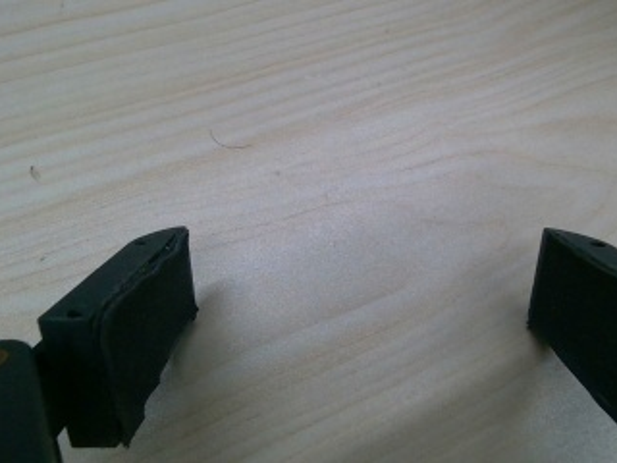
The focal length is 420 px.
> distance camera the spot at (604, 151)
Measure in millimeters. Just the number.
121
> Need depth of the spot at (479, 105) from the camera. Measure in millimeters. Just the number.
131
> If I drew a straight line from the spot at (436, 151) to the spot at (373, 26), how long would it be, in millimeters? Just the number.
59
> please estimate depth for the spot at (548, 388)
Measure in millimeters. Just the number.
91
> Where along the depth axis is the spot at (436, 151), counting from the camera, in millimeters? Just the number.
123
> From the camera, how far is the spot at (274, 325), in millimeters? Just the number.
101
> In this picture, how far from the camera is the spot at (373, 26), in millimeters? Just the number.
150
